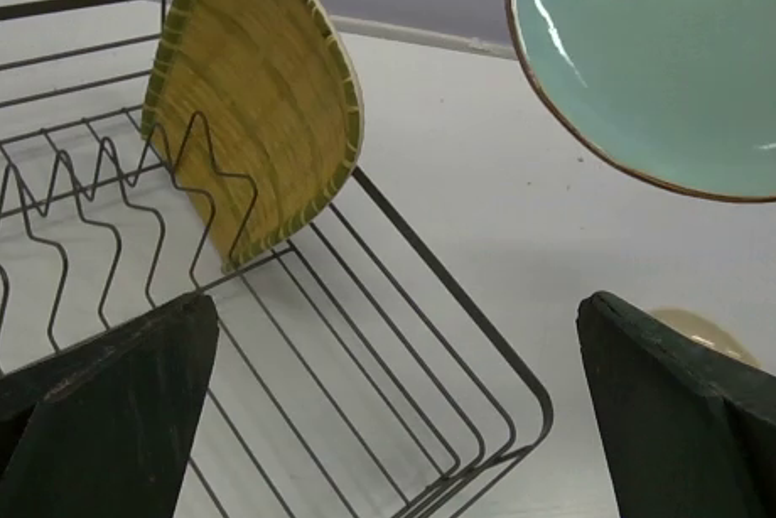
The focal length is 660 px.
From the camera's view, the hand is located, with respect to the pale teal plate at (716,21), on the left.
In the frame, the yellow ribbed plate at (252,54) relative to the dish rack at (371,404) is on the left.
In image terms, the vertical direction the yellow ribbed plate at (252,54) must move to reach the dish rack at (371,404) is down.
